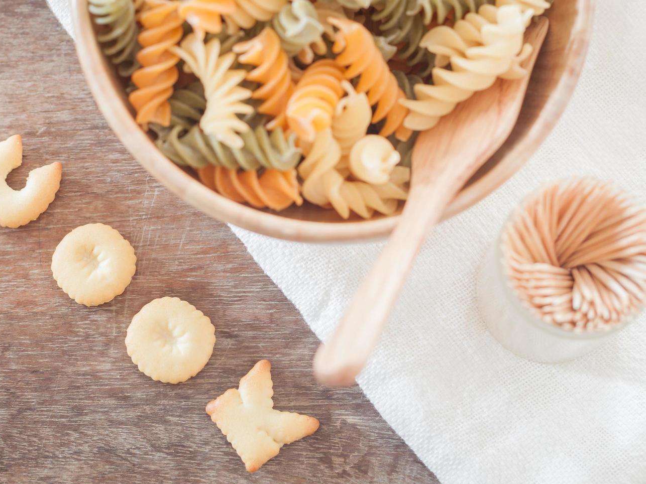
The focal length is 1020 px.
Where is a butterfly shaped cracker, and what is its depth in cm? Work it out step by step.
Location: (257, 418)
Edge pixels: (230, 389), (282, 445)
Size in pixels = √((282 - 230)² + (445 - 389)²) = 76 px
Physical size ≈ 2.5 cm
Distance = focal length × physical size / size in pixels = 1020 × 2.5 / 76 = 33.6 cm
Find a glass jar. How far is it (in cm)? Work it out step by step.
Location: (526, 322)
Edge pixels: (477, 281), (580, 355)
Size in pixels = √((580 - 477)² + (355 - 281)²) = 127 px
Physical size ≈ 3.9 cm
Distance = focal length × physical size / size in pixels = 1020 × 3.9 / 127 = 31.3 cm
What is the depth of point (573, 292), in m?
0.284
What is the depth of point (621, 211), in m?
0.286
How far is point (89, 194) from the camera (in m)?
0.355
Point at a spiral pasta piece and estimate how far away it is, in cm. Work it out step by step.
Location: (227, 155)
Edge pixels: (156, 144), (300, 152)
Size in pixels = √((300 - 156)² + (152 - 144)²) = 144 px
Physical size ≈ 3.9 cm
Distance = focal length × physical size / size in pixels = 1020 × 3.9 / 144 = 27.6 cm
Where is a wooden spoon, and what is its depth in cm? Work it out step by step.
Location: (423, 212)
Edge pixels: (325, 383), (541, 17)
Size in pixels = √((541 - 325)² + (383 - 17)²) = 425 px
Physical size ≈ 11.3 cm
Distance = focal length × physical size / size in pixels = 1020 × 11.3 / 425 = 27.1 cm
